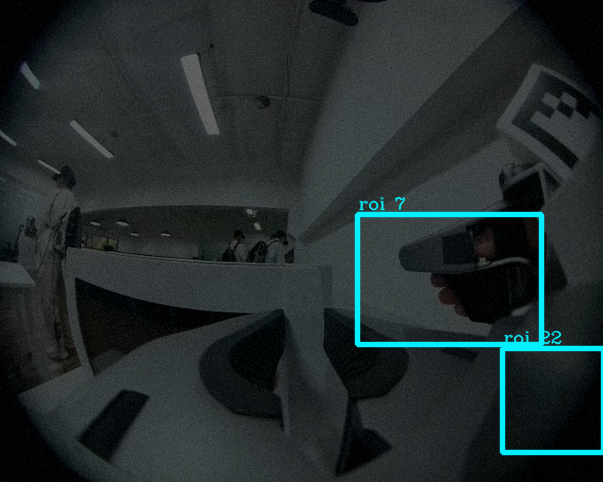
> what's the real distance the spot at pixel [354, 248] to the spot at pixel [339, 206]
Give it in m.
0.383
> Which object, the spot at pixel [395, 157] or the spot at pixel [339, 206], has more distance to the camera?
spot at pixel [339, 206]
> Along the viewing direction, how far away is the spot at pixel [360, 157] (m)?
0.675
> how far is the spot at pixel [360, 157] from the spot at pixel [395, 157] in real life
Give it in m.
0.189
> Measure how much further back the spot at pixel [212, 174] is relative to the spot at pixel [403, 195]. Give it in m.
2.064
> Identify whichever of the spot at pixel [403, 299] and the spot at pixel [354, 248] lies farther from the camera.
spot at pixel [354, 248]
